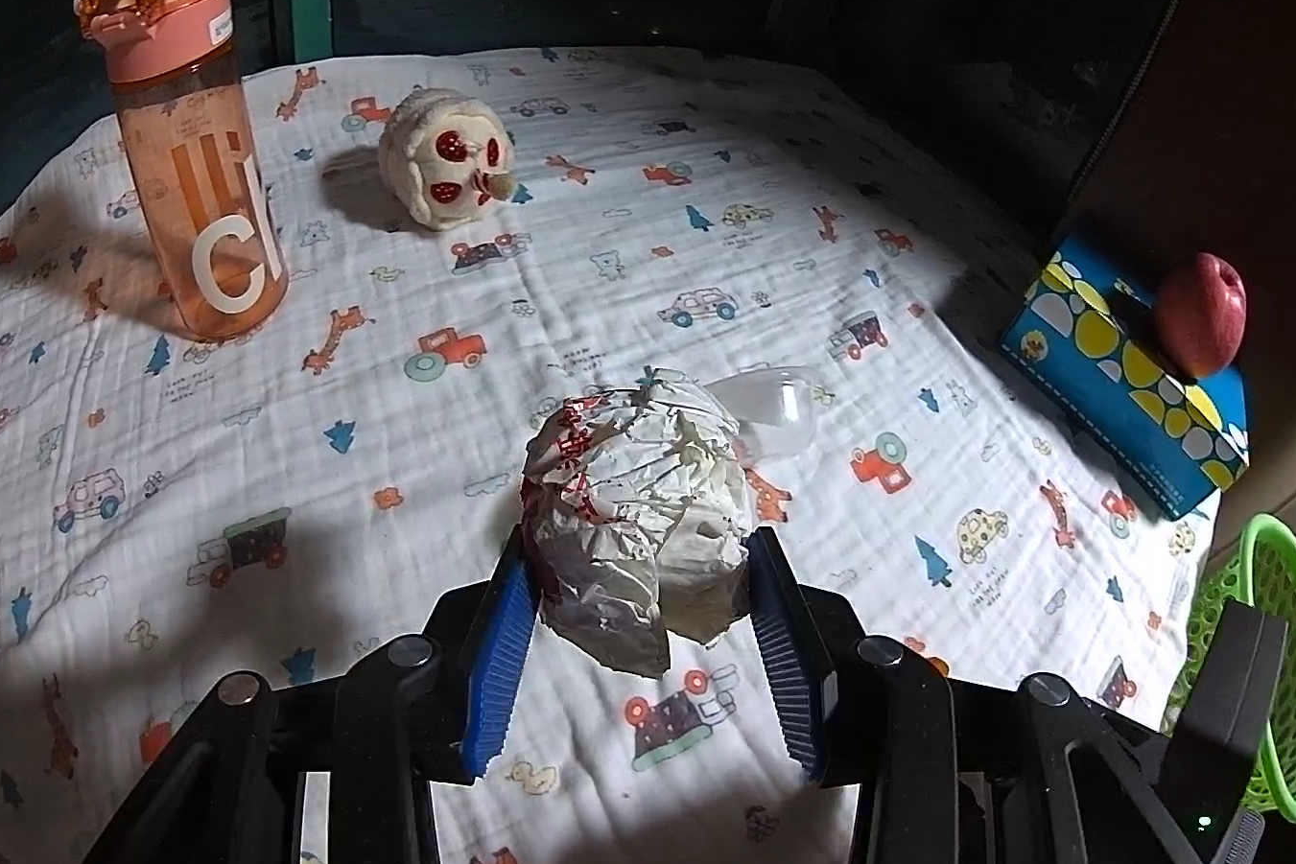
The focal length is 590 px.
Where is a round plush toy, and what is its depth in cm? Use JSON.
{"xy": [445, 150], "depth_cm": 31.3}
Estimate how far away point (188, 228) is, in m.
0.217
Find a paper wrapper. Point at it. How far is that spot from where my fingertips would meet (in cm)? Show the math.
Where the fingertips would meet: at (637, 547), depth: about 13.1 cm
Paper wrapper: at (637, 513), depth: about 11.1 cm
Ahead = object depth - fingertip depth = 11.1 - 13.1 = -2.0 cm
Right of the fingertips: about 0.0 cm
Down from the fingertips: about -1.2 cm
Total distance = sqrt(ahead^2 + right^2 + down^2) = sqrt((-2.0)^2 + 0.0^2 + (-1.2)^2) = 2.3 cm
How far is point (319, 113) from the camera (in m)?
0.402
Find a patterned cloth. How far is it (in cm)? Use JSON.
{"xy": [317, 539], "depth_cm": 22.3}
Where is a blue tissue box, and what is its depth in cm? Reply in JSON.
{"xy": [1117, 370], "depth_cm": 30.9}
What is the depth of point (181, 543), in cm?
20.3
